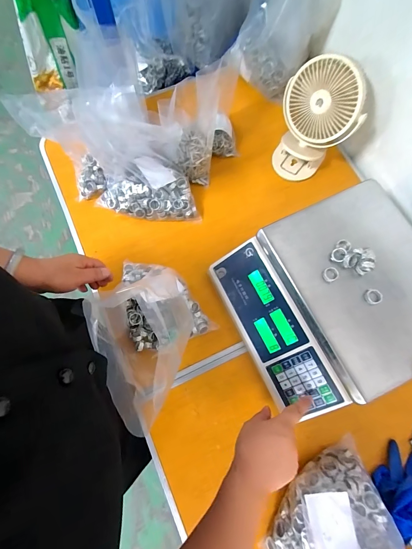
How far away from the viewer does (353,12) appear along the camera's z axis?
493mm

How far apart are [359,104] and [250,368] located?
0.480 metres

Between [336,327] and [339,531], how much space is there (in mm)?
257

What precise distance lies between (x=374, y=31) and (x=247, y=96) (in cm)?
25.7

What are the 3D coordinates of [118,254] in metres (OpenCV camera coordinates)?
(-0.172, -0.040, 0.554)

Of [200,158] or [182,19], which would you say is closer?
[200,158]

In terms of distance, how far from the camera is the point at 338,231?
444 mm

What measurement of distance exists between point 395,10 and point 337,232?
348 mm

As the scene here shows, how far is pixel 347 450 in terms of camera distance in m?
0.441

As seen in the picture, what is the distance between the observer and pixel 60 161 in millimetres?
589

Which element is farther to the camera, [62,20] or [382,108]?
[62,20]

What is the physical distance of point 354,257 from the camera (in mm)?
422

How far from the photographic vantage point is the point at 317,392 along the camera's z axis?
420mm

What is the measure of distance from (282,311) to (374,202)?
232 millimetres

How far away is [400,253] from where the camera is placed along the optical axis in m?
0.436

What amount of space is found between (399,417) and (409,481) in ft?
0.289

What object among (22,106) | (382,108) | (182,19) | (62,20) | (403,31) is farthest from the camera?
(62,20)

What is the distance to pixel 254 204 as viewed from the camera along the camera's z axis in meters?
0.589

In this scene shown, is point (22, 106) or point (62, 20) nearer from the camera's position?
point (22, 106)

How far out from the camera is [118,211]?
56.5 centimetres

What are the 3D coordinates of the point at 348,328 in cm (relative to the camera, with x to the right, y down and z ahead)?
(20.6, 7.9, 40.8)

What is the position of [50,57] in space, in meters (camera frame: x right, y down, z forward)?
(-0.577, -0.808, 1.049)

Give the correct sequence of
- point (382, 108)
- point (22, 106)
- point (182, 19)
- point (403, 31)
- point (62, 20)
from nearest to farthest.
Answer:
point (22, 106)
point (403, 31)
point (382, 108)
point (182, 19)
point (62, 20)
